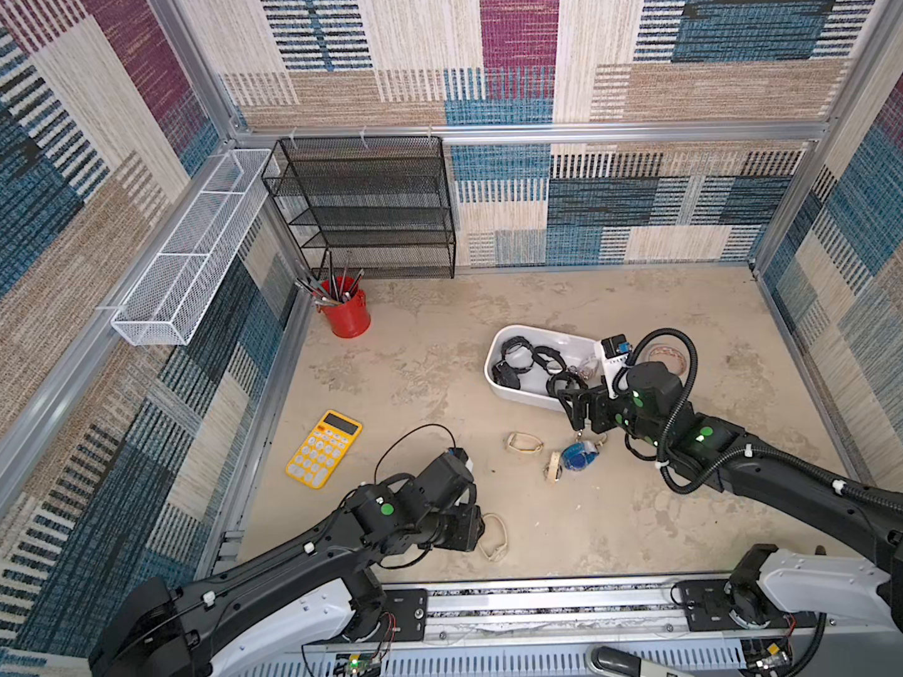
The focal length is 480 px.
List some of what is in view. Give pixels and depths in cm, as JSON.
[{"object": "black chunky digital watch", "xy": [504, 375], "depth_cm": 96.2}, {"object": "black rugged watch thin strap", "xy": [517, 352], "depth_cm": 106.9}, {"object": "blue transparent watch", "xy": [577, 456], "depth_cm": 85.4}, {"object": "black wire mesh shelf", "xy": [371, 206], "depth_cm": 112.1}, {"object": "pens in cup", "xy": [330, 292], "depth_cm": 106.7}, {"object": "white wire mesh basket", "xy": [238, 187], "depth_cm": 91.6}]
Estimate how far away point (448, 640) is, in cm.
73.6
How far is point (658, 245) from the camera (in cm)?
123.5
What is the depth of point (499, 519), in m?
0.827
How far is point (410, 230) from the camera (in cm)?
116.8
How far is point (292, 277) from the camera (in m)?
1.219
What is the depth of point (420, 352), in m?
1.075
